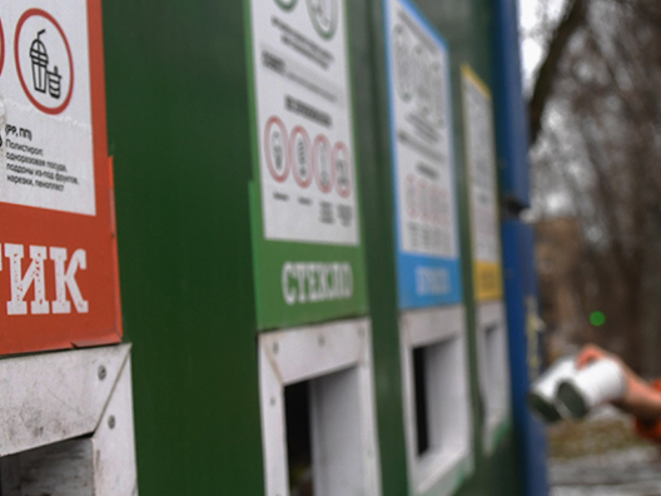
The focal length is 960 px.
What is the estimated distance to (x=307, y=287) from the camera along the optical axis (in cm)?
156

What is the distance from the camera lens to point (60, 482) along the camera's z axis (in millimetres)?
945

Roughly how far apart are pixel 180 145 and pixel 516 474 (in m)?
3.00

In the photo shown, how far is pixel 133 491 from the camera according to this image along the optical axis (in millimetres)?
1005

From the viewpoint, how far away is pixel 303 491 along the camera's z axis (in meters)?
1.91

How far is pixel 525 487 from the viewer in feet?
12.6

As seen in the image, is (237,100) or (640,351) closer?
(237,100)

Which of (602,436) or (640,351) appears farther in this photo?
(640,351)

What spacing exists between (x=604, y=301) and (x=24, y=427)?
18.6m

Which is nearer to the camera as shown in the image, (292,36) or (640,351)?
(292,36)

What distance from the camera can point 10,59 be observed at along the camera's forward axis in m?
0.85

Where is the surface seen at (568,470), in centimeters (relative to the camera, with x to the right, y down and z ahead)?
(285, 266, 1114)

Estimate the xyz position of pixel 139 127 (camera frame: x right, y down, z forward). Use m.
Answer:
(-0.21, -0.13, 1.08)

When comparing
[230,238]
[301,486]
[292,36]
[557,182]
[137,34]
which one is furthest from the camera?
[557,182]

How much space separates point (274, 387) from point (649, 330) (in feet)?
46.7

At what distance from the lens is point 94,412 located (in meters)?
0.94

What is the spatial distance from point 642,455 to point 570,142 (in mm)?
5483

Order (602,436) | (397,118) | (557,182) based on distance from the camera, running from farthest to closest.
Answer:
(557,182) > (602,436) > (397,118)

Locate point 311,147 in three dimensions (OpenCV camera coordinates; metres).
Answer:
(-0.03, -0.17, 1.65)

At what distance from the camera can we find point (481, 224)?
340 cm

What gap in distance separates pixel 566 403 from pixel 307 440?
0.87 m

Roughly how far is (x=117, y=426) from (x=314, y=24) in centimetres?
97

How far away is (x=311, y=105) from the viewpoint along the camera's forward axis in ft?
5.50
